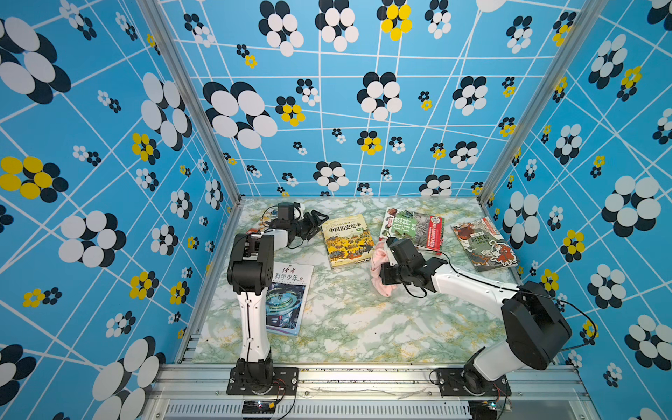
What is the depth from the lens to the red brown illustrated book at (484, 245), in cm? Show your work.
Edge pixels: (469, 221), (499, 269)
True size ≈ 22.8 cm
Size in the image = √((499 − 469)² + (269 − 221)²) = 57 px
Focal length ≈ 260 px
Depth = focal length × true size / size in the image = 260 × 22.8 / 57 = 104.0 cm
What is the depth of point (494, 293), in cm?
49.5
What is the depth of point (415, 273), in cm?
66.9
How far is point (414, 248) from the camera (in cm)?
70.5
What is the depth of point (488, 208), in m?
1.225
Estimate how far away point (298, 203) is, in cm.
103.4
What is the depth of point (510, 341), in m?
0.478
